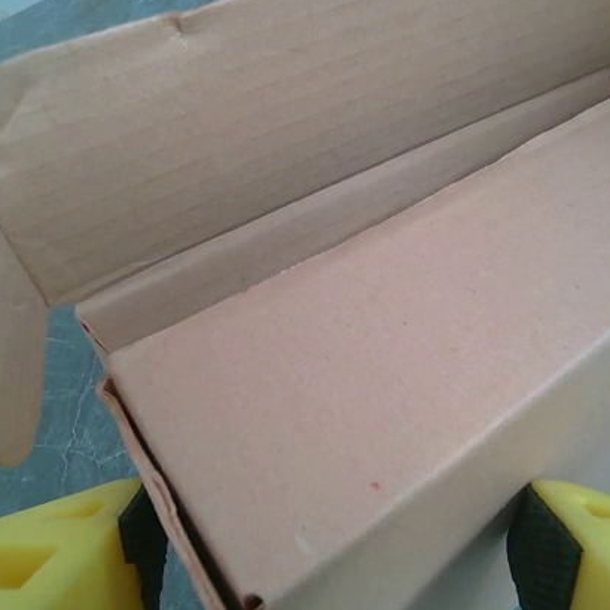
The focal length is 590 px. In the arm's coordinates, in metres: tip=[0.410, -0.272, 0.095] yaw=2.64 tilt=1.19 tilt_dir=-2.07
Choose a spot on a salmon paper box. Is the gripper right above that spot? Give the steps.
Salmon paper box: pixel (396, 264)
Where the gripper would land: (342, 508)
Error right in the image ≈ 0.009 m
Error up in the image ≈ 0.028 m
Image right, in the arm's axes = (cos(yaw), sin(yaw)) = (cos(2.64), sin(2.64)) = (-0.877, 0.481)
Image up, in the arm's axes = (-sin(yaw), cos(yaw)) = (-0.481, -0.877)
Move = error right × image right + error up × image up = 0.009 × (-0.877, 0.481) + 0.028 × (-0.481, -0.877) = (-0.021, -0.020) m
Goal = tip + move = (0.410, -0.272) + (-0.021, -0.020) = (0.389, -0.292) m
Length of the move = √((-0.021)² + (-0.020)²) = 0.029 m
Lined up (within 0.02 m)? 0.029 ≥ 0.02, so no
